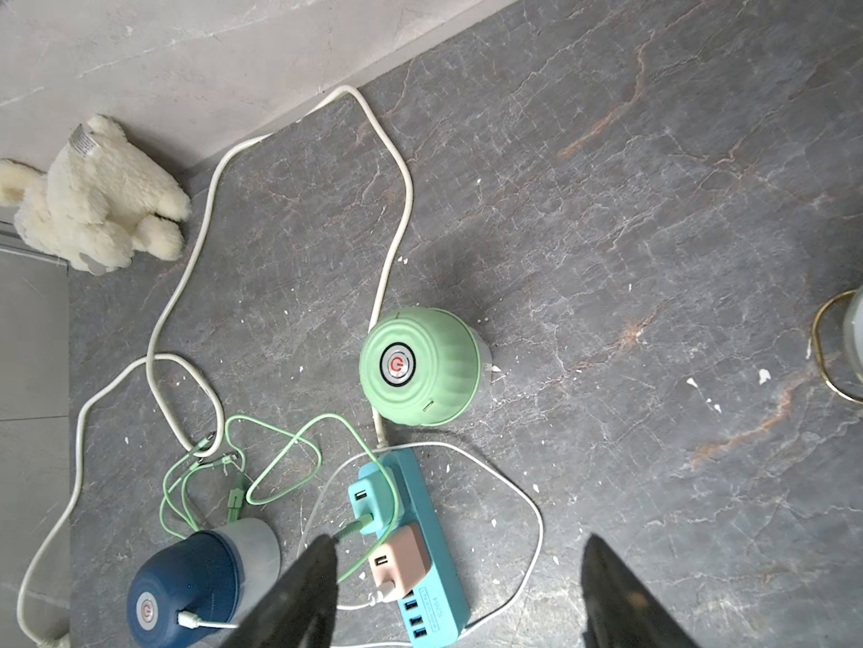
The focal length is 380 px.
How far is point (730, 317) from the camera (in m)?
0.29
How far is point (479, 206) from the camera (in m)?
0.37
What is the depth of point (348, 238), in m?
0.43
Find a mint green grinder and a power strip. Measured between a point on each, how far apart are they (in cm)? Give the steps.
Mint green grinder: pixel (425, 358), depth ≈ 25.7 cm
Power strip: pixel (432, 606), depth ≈ 32.5 cm
Gap in the image plane ≈ 20.3 cm
Depth gap = 32.5 - 25.7 = 6.8 cm
Distance = √(gap in the image plane² + depth gap²) = √(20.3² + 6.8²) = 21.4 cm
